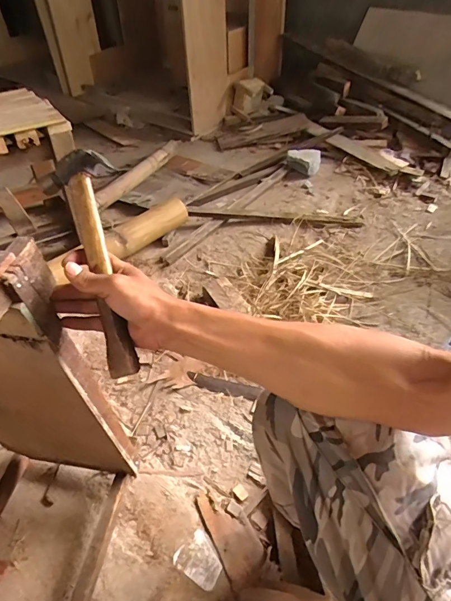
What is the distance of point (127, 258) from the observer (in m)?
1.23

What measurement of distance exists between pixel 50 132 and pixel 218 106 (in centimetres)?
102.3

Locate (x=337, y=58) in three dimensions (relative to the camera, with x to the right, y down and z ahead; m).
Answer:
(0.548, -1.189, 1.942)

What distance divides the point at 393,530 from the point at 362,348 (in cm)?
15.6

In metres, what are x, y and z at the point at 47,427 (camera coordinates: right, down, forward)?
(-0.289, 0.206, 0.641)

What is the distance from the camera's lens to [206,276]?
1213 mm

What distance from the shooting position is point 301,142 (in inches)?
67.65

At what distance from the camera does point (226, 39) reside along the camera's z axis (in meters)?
1.72

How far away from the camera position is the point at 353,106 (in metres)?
1.74

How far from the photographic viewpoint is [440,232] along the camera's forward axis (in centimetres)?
136.2

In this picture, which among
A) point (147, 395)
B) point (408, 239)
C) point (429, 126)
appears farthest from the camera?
point (429, 126)

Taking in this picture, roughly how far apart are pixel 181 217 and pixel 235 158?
0.61 m

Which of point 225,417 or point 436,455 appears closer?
point 436,455

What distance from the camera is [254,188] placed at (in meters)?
1.49

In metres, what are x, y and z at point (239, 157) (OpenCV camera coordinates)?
(0.063, -0.629, 1.740)

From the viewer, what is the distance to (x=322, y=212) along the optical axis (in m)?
1.42

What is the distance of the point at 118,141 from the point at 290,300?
130.0 centimetres

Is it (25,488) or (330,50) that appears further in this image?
(330,50)

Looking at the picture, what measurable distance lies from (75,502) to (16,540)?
0.373 feet

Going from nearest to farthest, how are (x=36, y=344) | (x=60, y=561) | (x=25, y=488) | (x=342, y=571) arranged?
(x=342, y=571) < (x=36, y=344) < (x=60, y=561) < (x=25, y=488)

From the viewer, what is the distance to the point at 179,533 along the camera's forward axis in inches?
28.81

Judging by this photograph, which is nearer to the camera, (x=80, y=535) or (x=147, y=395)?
(x=80, y=535)

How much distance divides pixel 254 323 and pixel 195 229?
3.405ft
